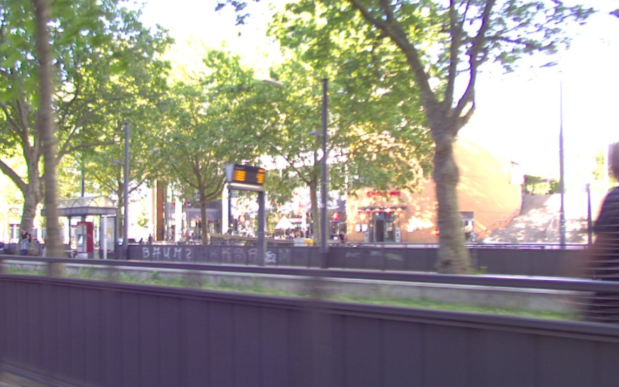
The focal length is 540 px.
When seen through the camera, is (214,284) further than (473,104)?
No

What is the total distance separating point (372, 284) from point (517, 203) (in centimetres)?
6034

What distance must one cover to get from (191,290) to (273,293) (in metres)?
2.35

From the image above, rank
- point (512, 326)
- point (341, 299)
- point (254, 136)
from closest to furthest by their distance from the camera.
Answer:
point (512, 326) < point (341, 299) < point (254, 136)

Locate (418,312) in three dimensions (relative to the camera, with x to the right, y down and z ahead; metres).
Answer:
(1.83, 1.98, 9.53)

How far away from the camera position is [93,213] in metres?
24.2

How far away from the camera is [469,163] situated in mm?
60677

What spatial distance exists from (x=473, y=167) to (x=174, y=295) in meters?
53.0

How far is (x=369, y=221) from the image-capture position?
59778 millimetres

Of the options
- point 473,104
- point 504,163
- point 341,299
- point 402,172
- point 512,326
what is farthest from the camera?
point 504,163

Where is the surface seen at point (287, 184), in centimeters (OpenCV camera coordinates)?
(-165, -62, 3900)

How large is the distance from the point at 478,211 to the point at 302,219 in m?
19.8

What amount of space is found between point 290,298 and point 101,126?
26347 mm

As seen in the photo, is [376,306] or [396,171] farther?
[396,171]

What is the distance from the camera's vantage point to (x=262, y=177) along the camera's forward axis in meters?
17.9

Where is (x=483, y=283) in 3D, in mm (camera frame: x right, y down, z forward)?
(3931, 2021, 13080)

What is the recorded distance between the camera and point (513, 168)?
217 ft

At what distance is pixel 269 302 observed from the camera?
10.8 m

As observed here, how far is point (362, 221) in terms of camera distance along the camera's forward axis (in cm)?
6086

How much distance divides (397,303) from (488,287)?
1984 millimetres

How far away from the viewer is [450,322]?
8784 mm

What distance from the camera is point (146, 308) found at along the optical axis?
1008 cm

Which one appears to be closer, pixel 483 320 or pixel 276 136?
pixel 483 320
